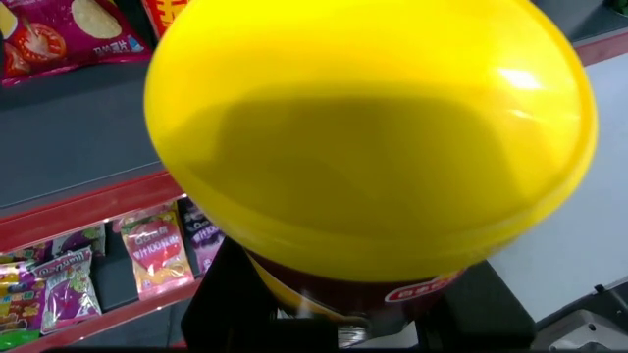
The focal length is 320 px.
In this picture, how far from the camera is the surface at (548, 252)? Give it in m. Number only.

0.459

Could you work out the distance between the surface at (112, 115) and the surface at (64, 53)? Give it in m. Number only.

0.093

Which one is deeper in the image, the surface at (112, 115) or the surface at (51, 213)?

surface at (112, 115)

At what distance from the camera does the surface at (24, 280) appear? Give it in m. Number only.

0.638

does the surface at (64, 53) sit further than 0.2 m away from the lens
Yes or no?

Yes

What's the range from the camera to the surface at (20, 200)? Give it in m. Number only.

0.307

